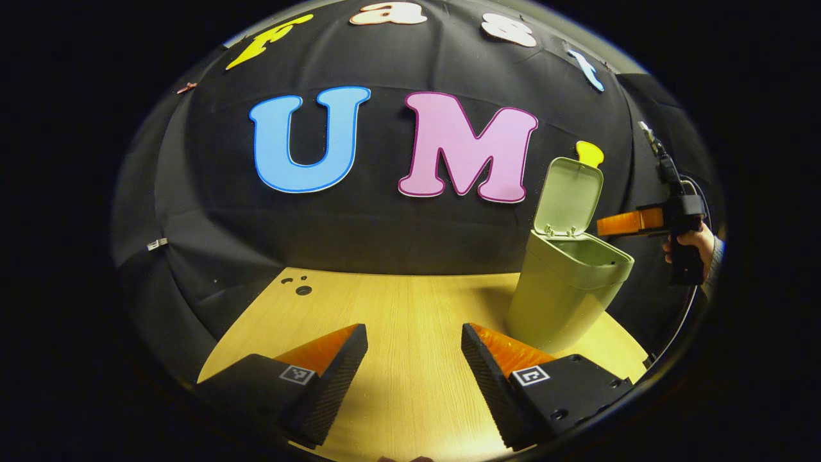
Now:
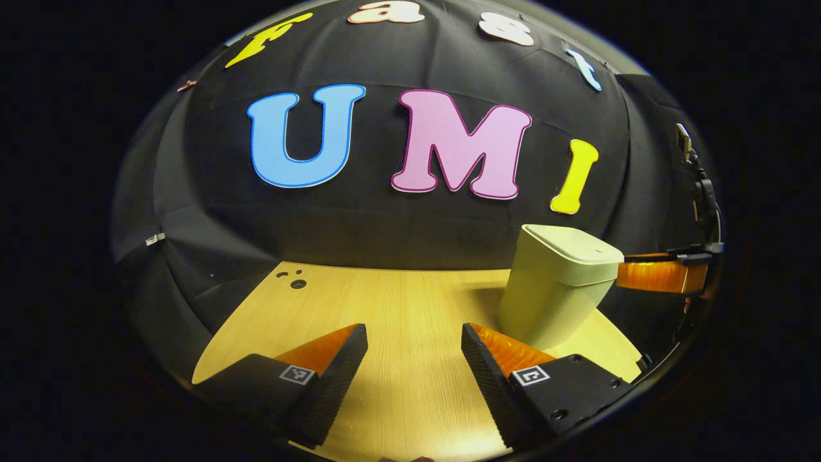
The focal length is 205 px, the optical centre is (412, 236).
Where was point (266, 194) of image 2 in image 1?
[270, 199]
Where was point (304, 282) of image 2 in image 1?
[309, 288]
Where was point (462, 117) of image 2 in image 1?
[469, 120]
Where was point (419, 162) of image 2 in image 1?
[427, 166]
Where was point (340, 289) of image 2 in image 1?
[347, 294]
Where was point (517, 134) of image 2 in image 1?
[524, 137]
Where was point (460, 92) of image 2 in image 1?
[466, 94]
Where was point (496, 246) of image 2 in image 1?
[505, 251]
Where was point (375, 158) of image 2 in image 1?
[381, 162]
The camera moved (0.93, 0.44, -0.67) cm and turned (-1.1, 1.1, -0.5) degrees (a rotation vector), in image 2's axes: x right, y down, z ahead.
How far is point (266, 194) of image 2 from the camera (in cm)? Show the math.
Same point in image 1: (270, 199)
Lens distortion: too large to triangulate
Estimated depth ~ 45.9 cm
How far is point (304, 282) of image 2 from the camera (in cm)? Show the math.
Same point in image 1: (309, 288)
Lens distortion: too large to triangulate
Estimated depth ~ 56.1 cm
